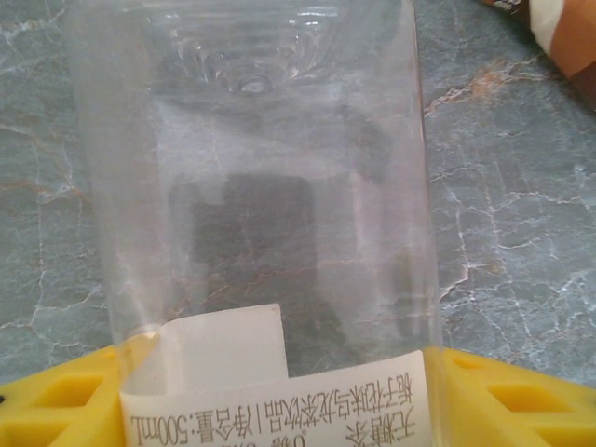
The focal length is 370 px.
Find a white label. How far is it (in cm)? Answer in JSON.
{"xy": [373, 404], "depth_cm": 6.0}
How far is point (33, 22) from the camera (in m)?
0.12
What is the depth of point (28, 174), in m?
0.11
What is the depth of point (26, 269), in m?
0.11
